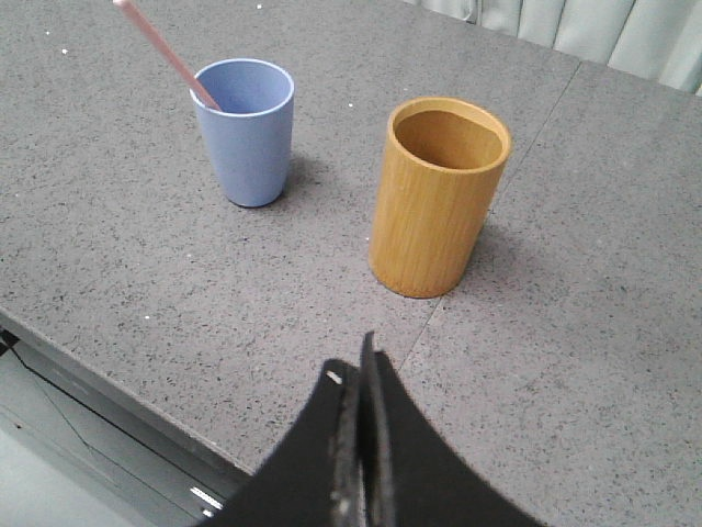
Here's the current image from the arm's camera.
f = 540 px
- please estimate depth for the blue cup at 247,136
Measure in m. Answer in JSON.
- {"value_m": 0.40}
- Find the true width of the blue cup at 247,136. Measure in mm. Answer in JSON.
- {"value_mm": 69}
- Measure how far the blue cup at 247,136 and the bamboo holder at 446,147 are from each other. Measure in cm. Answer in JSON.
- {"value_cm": 15}
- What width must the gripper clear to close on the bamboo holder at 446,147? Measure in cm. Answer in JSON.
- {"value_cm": 8}
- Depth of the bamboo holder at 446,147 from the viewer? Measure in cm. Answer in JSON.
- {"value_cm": 40}
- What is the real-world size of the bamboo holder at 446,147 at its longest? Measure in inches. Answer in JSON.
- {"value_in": 6}
